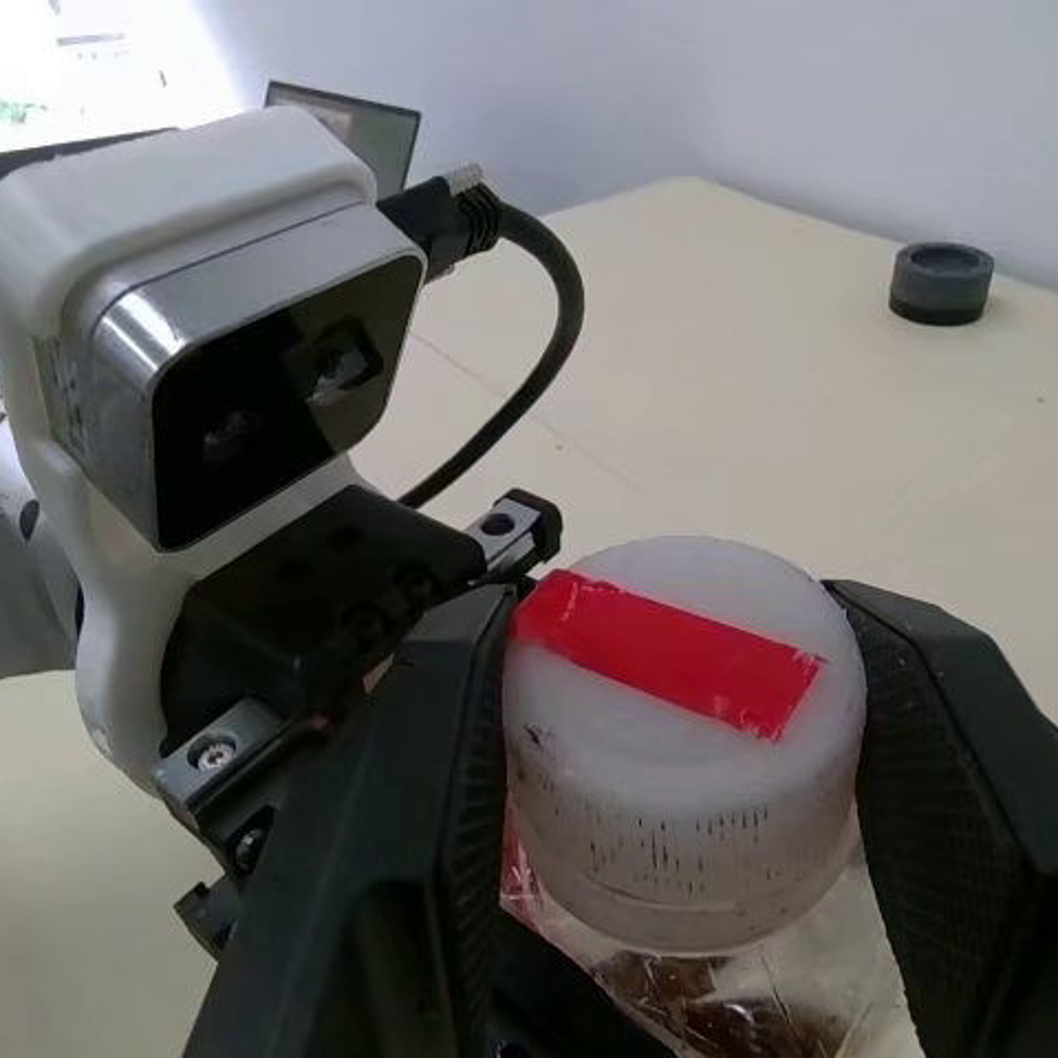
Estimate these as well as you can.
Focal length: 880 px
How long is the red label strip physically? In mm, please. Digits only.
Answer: 30
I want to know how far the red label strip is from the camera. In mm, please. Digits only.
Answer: 83
